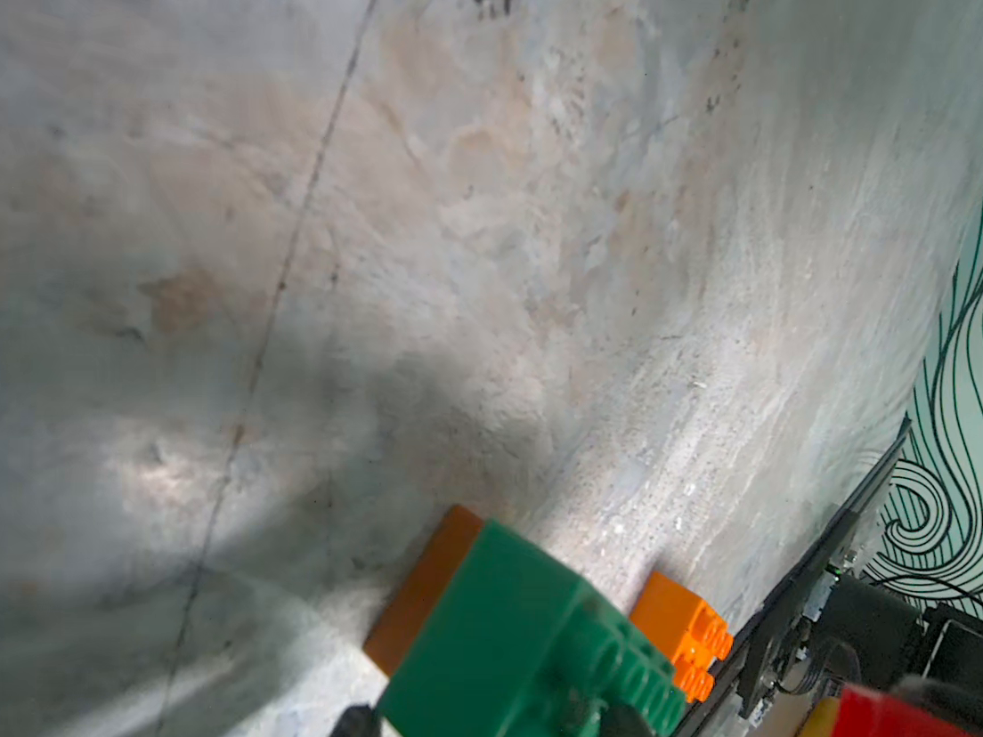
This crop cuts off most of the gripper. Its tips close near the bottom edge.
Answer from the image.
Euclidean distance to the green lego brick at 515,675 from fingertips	13 mm
